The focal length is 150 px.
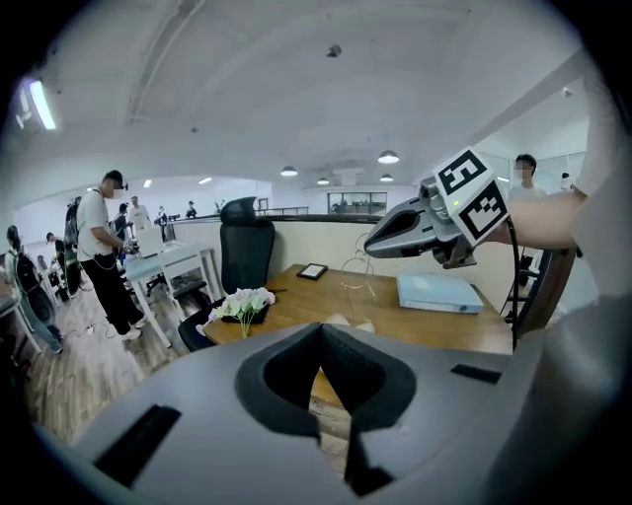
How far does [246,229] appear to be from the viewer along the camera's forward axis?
862mm

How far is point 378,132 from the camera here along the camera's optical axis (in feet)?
11.774

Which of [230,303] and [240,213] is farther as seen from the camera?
[240,213]

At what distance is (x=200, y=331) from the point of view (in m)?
0.649

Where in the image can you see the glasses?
[357, 270]

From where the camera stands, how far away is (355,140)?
4.110 metres

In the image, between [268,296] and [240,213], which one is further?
[240,213]

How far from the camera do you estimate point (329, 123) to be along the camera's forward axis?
3.321 m

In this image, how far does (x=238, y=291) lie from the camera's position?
46.4 centimetres

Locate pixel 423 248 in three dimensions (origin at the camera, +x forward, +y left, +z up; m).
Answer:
(0.179, -0.143, 0.003)

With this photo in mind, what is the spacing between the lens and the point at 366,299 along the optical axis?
55.1cm

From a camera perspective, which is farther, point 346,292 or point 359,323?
point 346,292

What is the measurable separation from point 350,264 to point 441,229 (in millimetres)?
641

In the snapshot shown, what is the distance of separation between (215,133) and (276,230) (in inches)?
168.47

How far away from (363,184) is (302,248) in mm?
6822

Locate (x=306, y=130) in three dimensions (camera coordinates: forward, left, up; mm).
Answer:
(3575, 340, 3430)

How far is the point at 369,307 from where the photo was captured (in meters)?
0.507

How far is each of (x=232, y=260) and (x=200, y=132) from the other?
163.50 inches
